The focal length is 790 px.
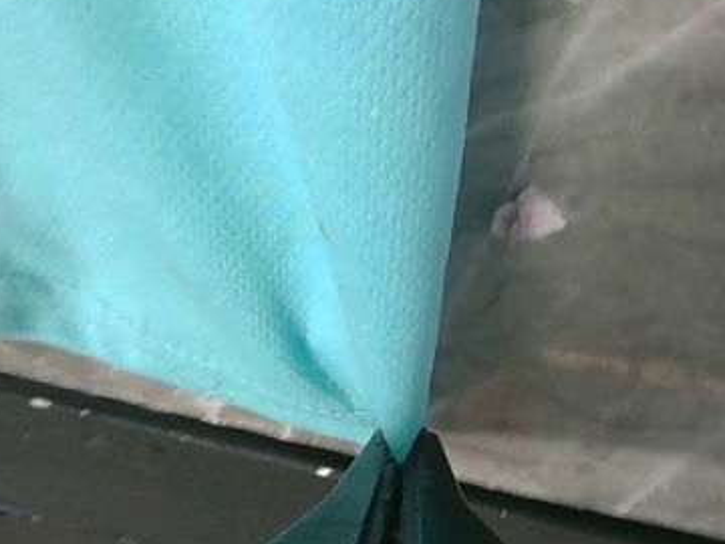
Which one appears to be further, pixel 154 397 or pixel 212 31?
pixel 154 397

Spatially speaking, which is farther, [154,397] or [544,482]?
[154,397]

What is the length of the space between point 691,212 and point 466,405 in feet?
0.200

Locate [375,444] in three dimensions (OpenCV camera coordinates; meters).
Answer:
(0.002, 0.029, 0.133)

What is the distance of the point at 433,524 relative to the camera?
0.094 m

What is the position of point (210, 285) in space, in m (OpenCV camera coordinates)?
(-0.025, 0.002, 0.135)

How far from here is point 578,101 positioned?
0.100 meters

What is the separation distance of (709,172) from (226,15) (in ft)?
0.213

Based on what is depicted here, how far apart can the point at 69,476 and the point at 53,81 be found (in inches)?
5.66

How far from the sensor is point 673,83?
94 millimetres

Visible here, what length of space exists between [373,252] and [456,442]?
0.060 meters

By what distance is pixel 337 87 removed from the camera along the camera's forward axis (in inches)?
3.95

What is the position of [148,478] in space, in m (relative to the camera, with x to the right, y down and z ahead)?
(-0.057, 0.056, 0.214)

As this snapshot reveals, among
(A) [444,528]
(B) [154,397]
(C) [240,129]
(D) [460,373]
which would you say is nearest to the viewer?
(A) [444,528]

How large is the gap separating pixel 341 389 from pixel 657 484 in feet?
0.207

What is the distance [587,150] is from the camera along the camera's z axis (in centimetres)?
10.4

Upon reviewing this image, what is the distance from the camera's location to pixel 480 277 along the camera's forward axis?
0.126 metres

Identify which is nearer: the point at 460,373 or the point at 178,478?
the point at 460,373

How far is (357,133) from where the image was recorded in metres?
0.103

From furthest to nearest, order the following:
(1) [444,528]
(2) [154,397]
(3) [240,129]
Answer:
1. (2) [154,397]
2. (3) [240,129]
3. (1) [444,528]

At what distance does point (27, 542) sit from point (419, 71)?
0.806ft

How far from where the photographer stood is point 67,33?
11.6cm

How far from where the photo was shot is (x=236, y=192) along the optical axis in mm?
123
